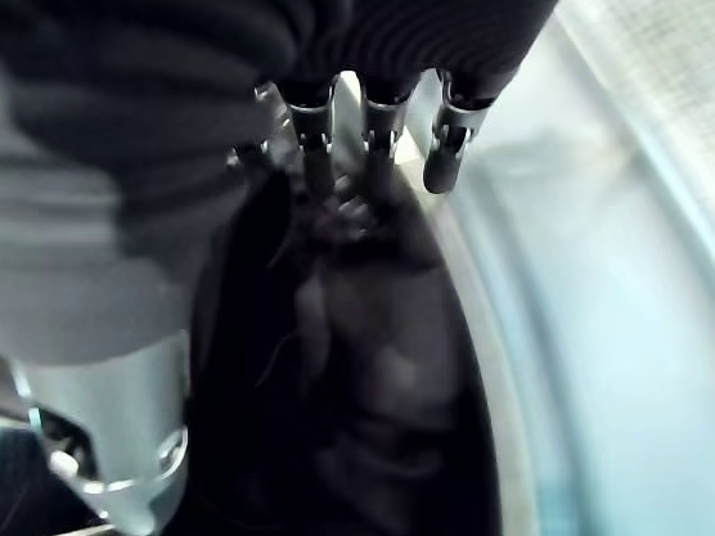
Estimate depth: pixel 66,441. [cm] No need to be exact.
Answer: 7 cm
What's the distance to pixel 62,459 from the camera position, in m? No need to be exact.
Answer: 0.07 m
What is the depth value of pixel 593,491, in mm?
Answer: 119 mm
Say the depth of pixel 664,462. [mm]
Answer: 114 mm
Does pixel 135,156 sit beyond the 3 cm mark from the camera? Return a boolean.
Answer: true
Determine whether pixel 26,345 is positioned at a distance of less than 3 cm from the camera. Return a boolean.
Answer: false
